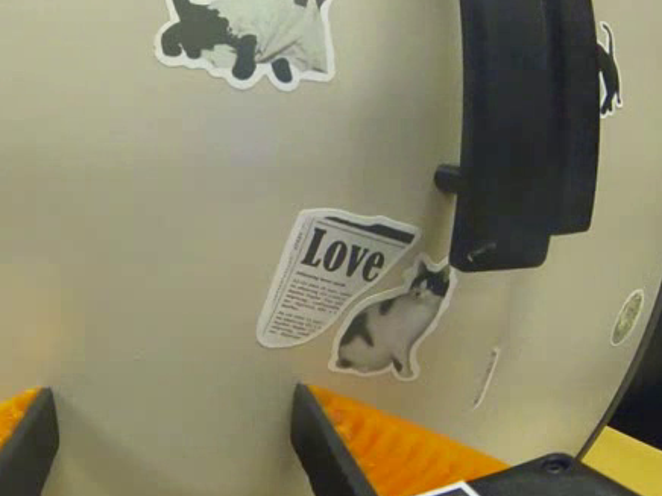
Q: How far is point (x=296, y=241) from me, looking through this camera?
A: Roughly 14.9 cm.
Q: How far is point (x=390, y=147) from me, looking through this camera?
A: Roughly 15.0 cm.
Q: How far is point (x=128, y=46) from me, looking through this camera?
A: Roughly 11.5 cm.
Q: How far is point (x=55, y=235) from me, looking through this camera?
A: Roughly 12.5 cm.
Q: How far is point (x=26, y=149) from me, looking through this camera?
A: Roughly 11.4 cm.
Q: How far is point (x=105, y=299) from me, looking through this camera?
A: Roughly 13.5 cm.
